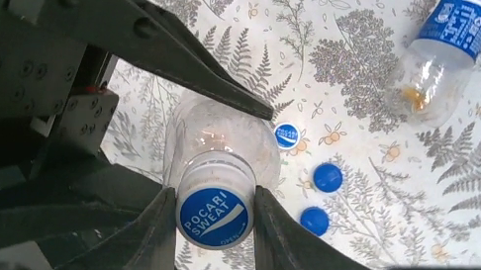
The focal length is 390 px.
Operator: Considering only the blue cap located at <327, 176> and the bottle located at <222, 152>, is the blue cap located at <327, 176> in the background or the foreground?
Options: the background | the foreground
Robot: the background
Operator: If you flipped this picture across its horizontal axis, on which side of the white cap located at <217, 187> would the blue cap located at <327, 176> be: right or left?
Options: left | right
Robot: right
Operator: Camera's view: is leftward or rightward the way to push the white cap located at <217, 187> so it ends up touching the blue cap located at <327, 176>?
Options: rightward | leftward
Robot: rightward
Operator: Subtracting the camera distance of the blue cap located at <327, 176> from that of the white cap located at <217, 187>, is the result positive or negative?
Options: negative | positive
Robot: negative
